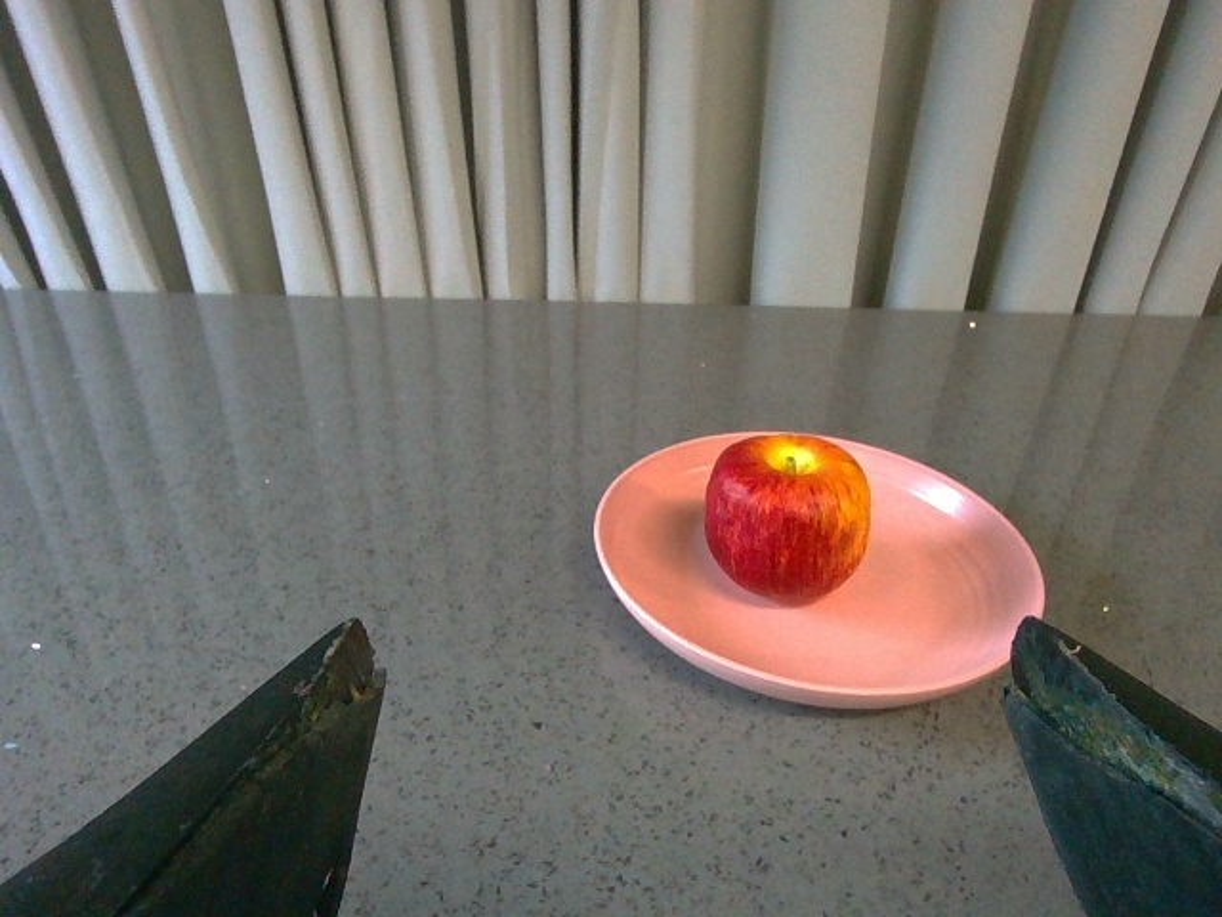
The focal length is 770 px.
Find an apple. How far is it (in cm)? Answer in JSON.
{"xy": [789, 516], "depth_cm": 30.0}
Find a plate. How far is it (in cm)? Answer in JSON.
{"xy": [938, 610], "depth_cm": 33.1}
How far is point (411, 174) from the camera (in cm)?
67.8
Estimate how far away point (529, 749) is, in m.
0.27
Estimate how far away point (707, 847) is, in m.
0.24
